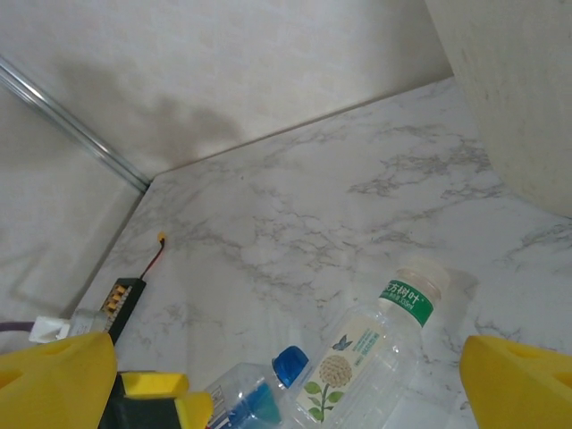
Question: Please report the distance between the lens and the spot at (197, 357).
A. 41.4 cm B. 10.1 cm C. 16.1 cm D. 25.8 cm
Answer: A

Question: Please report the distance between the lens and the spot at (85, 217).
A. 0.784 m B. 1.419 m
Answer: A

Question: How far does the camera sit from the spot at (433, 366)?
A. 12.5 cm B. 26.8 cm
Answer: B

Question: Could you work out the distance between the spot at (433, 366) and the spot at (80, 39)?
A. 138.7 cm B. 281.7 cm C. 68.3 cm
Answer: C

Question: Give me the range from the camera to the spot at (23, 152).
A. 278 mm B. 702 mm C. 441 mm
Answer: B

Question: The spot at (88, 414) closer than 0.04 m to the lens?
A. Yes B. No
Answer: B

